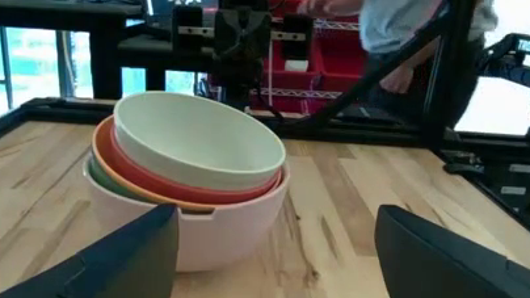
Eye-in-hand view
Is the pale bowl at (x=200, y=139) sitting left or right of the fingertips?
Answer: left
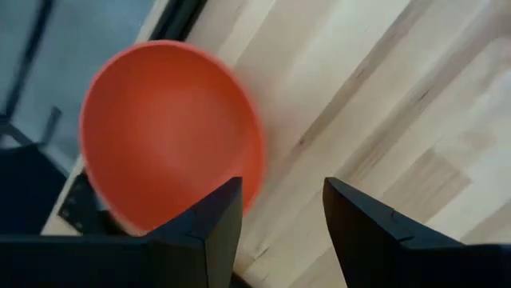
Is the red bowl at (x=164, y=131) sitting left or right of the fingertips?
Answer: left
